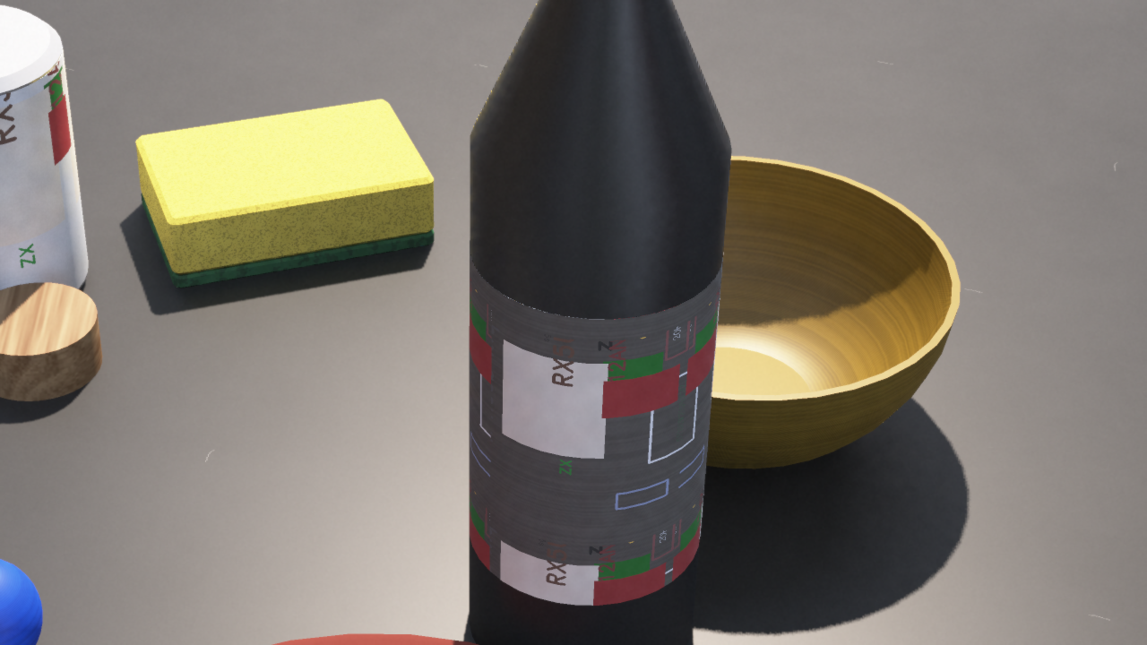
What is the distance between the camera and the sponge located at (284, 192)? Report lengths in cm. Answer in a sentence. -> The sponge located at (284, 192) appears at a camera distance of 89.1 centimeters.
Say whether pixel (849, 243) is located less than 200 centimeters from the camera that shot this. Return a boolean. -> True
How far back from the lens is pixel (748, 461)? Report lengths in cm. Answer in a sentence. -> The photo places pixel (748, 461) at a depth of 76.8 centimeters.
How far off is pixel (918, 383) from whoever took this picture? Report lengths in cm. Answer in a sentence. -> Seen from the camera, pixel (918, 383) lies at a depth of 77.4 centimeters.
How far away from the viewer does pixel (303, 98) sit? Report lengths in cm. Answer in a sentence. -> The distance between the lens and pixel (303, 98) is 102.2 centimeters.
I'd like the distance from the camera to pixel (487, 73). Report lengths in cm. Answer in a sentence. -> Along the camera's viewing axis, pixel (487, 73) is 104.7 centimeters out.
Which has the larger distance to the camera, pixel (951, 268) or pixel (67, 50)? Answer in a sentence. -> Between pixel (951, 268) and pixel (67, 50), the object deeper in the scene is pixel (67, 50).
